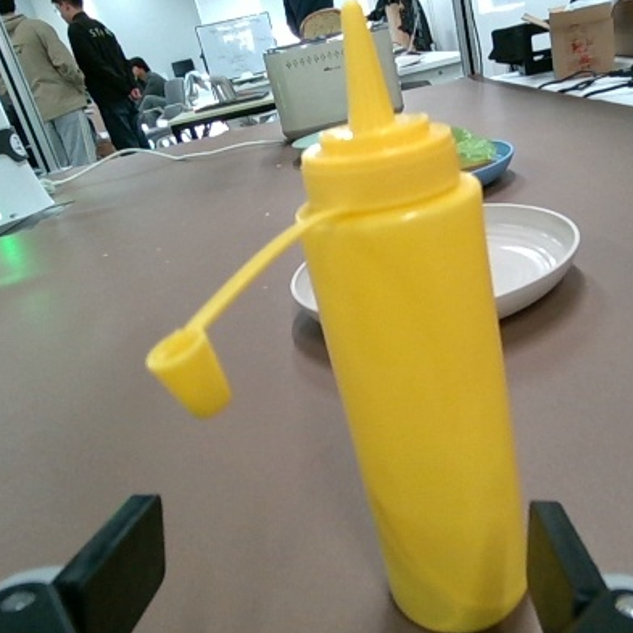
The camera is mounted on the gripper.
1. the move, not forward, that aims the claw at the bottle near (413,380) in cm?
1.6 cm right, 3.7 cm up
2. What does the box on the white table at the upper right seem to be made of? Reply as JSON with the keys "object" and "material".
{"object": "box", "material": "cardboard"}
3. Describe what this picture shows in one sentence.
A yellow squeeze bottle with its cap hanging open stands on a brown tabletop between two black gripper fingers, with plates behind it and people in a bright room in the background.
